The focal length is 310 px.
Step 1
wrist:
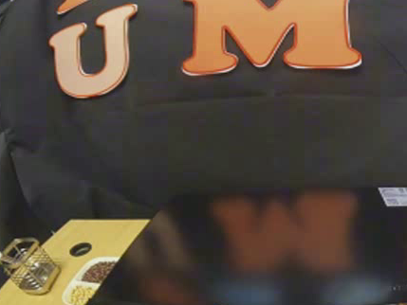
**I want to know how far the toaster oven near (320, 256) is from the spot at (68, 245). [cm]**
They're about 70.2 centimetres apart.

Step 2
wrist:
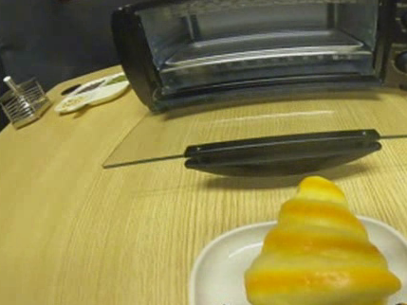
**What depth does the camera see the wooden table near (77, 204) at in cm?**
Around 32.0 centimetres.

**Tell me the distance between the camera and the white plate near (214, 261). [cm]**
19.5 centimetres from the camera.

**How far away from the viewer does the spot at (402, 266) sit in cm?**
I'd estimate 15.2 centimetres.

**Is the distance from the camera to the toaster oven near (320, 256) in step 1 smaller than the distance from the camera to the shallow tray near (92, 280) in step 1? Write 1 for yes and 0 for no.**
1

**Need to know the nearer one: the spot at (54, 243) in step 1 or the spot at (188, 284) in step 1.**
The nearer one is the spot at (188, 284) in step 1.

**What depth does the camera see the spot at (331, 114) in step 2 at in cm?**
The camera is 33.2 centimetres from the spot at (331, 114) in step 2.

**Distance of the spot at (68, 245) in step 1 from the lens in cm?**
72.7 centimetres or so.

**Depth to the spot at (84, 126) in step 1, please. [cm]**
Approximately 86.9 centimetres.

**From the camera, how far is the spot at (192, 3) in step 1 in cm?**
66.3 centimetres or so.

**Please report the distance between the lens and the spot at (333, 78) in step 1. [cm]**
I'd say 61.8 centimetres.

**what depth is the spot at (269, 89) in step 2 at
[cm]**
Its depth is about 36.8 centimetres.

